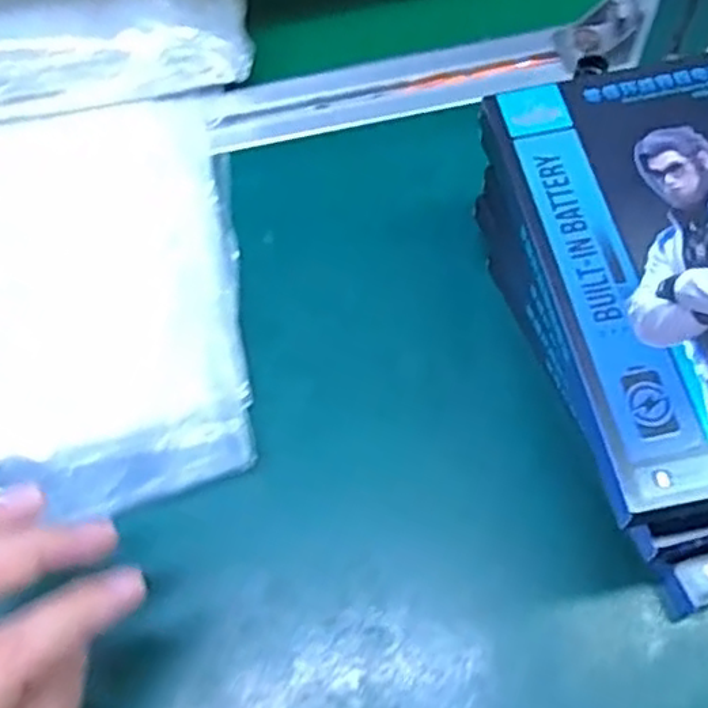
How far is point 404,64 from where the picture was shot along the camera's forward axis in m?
0.452

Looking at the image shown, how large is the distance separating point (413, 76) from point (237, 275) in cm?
16.0

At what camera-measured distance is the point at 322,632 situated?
0.319 meters

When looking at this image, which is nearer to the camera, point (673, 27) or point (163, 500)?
point (163, 500)

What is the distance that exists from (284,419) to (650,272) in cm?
15.7

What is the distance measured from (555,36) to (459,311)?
0.589ft

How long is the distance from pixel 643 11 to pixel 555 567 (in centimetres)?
26.9

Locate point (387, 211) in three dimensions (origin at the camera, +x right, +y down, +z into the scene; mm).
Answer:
(16, -68, 395)

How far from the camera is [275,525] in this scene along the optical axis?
0.339 meters

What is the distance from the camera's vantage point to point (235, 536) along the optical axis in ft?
1.107

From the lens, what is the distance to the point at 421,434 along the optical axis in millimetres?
348

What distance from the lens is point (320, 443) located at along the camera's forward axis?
13.76 inches

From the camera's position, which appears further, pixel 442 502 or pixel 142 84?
pixel 142 84

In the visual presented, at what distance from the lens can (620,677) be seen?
0.306 meters

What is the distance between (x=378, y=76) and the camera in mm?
447

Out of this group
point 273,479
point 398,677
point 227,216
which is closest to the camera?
point 398,677

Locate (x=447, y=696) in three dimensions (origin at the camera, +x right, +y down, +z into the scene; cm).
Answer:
(3.4, 12.3, 30.4)

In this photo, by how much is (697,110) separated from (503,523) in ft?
0.566

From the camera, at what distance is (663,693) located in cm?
30.3

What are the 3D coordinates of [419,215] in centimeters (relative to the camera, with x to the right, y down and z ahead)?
(3.1, -6.6, 39.3)

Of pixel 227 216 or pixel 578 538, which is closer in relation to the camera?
pixel 578 538

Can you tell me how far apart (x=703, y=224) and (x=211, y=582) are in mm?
226

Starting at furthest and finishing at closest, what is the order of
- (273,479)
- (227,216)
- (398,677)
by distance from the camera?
(227,216), (273,479), (398,677)
